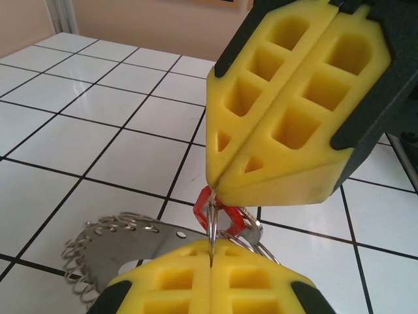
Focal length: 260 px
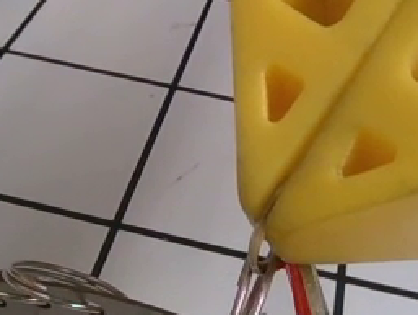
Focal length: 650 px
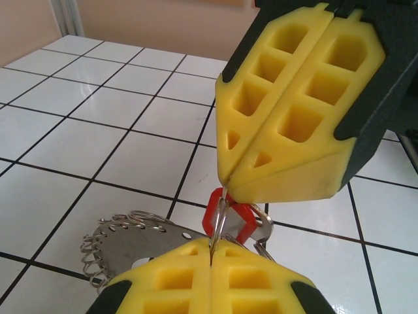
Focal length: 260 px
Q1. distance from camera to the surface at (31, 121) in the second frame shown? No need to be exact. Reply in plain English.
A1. The surface at (31, 121) in the second frame shown lies at roughly 32 cm from the camera.

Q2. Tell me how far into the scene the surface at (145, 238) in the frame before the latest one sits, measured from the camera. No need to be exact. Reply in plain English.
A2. The image puts the surface at (145, 238) in the frame before the latest one at a depth of 28 cm.

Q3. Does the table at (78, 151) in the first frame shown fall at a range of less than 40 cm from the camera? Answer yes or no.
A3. Yes.

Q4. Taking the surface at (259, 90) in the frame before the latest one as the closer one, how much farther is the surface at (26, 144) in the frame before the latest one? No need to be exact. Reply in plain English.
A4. Taking the surface at (259, 90) in the frame before the latest one as the reference, the surface at (26, 144) in the frame before the latest one is farther away by 24 cm.

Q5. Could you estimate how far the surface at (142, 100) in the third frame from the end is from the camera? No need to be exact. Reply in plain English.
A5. Measured from the camera, the surface at (142, 100) in the third frame from the end is 42 cm away.

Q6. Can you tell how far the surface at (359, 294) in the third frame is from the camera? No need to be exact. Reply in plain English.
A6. From where the picture was taken, the surface at (359, 294) in the third frame is about 22 cm away.

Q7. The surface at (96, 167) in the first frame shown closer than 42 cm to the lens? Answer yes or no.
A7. Yes.

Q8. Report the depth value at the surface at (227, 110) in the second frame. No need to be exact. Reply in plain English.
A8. From the look of it, the surface at (227, 110) in the second frame is 34 cm from the camera.

